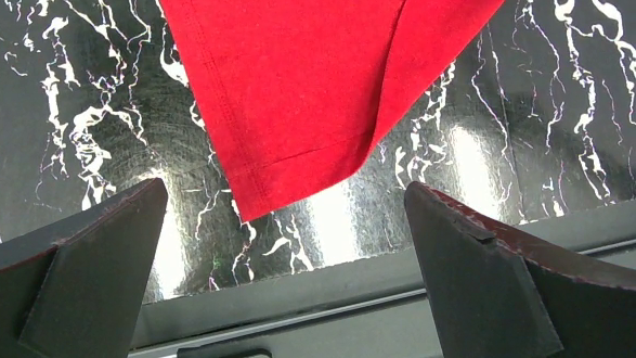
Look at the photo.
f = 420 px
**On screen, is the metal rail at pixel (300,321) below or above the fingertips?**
below

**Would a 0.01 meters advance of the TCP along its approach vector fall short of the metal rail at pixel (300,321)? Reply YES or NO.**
YES

